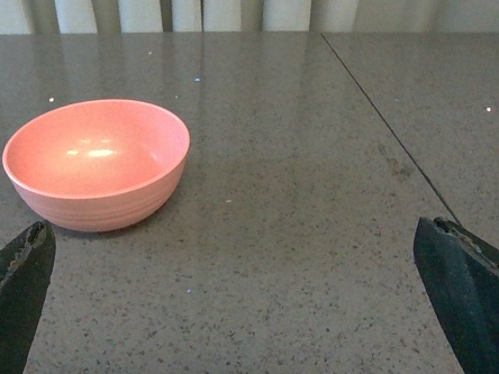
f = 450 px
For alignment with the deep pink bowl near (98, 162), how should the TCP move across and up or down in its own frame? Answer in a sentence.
Move the gripper 84 mm to the left and 150 mm down.
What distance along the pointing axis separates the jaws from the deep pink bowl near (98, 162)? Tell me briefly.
248 mm along the approach axis.
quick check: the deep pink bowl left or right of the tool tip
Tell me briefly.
Left, judging by the image.
